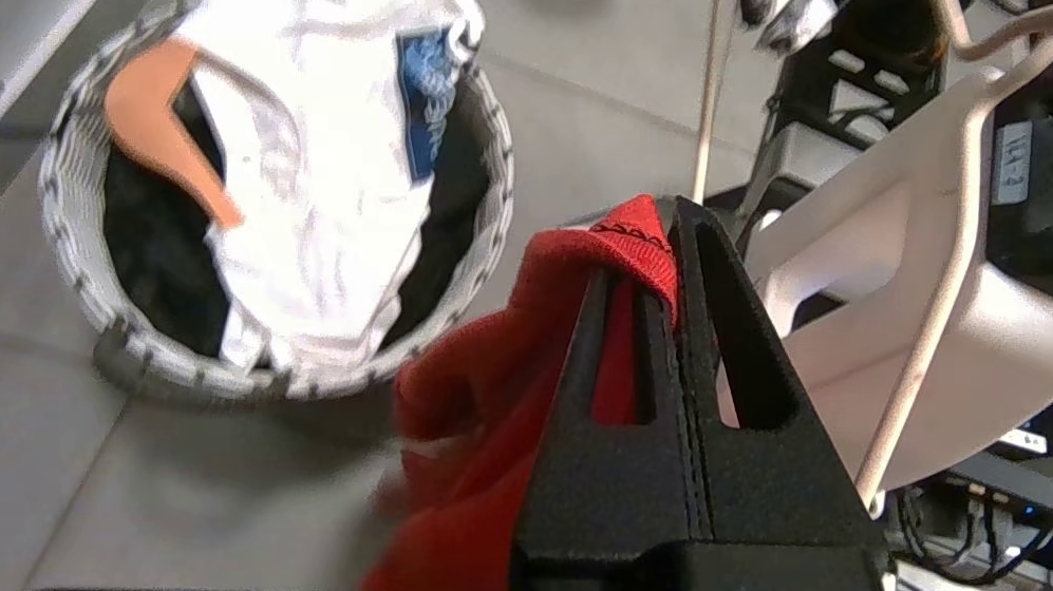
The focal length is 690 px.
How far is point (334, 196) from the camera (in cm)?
59.1
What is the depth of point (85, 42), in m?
0.86
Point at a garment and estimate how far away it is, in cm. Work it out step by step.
Position in the image: (333, 25)
Opposite edges: (200, 93), (434, 160)
Size in the image = √((434 − 200)² + (160 − 93)²) = 243 px
Actual size ≈ 21.1 cm
Distance = focal length × actual size / size in the image = 690 × 21.1 / 243 = 59.9 cm
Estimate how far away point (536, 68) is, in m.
1.13
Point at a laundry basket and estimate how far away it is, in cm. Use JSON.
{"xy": [150, 365], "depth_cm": 52.2}
